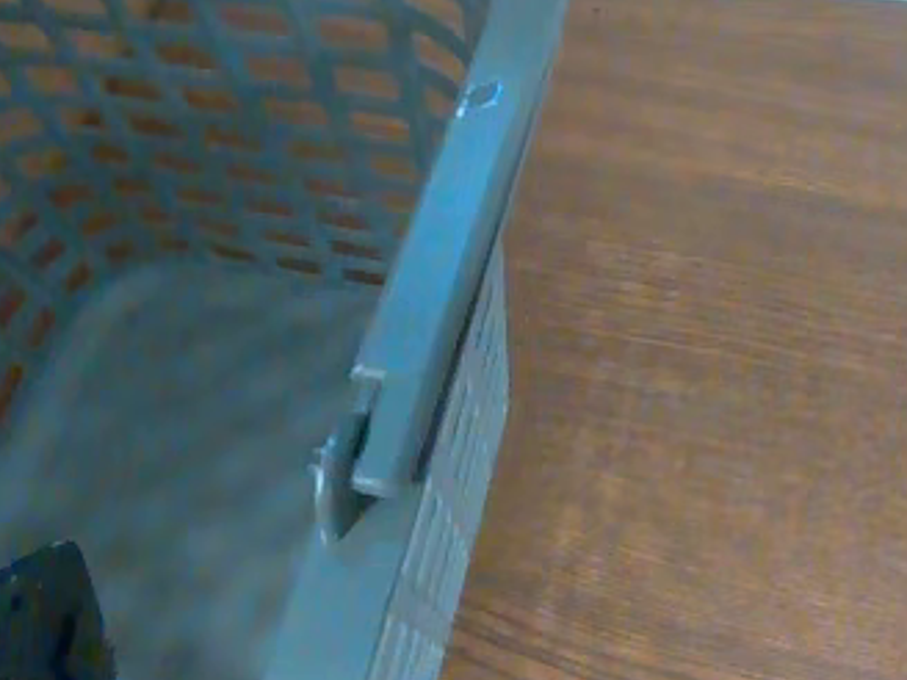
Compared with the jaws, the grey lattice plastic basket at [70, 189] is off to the left.
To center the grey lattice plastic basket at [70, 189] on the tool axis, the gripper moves 227 mm left and 82 mm down.
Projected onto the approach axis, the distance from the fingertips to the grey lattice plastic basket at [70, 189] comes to 331 mm.
